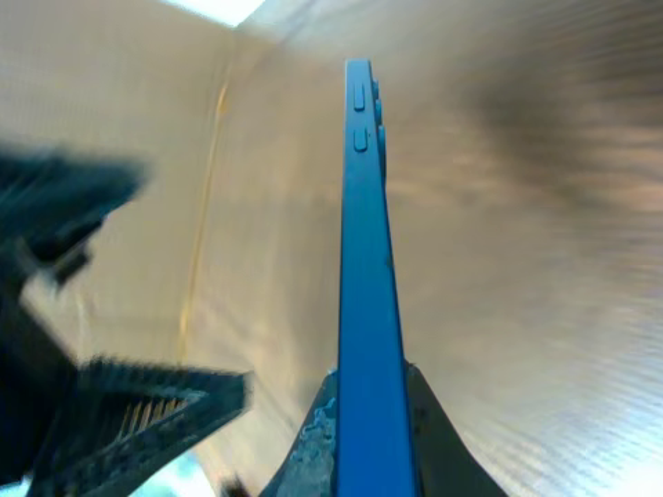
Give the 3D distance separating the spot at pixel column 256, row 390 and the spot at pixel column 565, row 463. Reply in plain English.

Just about 431mm.

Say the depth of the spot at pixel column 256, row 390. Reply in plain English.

Close to 595mm.

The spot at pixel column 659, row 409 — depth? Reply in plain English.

200mm from the camera.

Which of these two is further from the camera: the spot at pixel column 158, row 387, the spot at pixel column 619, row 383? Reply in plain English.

The spot at pixel column 619, row 383 is further away.

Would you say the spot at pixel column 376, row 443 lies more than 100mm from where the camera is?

No.

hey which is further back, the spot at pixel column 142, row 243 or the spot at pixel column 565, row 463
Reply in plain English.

Probably the spot at pixel column 142, row 243.

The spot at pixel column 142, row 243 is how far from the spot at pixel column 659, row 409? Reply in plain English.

It comes to 858mm.

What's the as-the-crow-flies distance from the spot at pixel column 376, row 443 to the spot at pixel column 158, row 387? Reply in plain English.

Around 127mm.

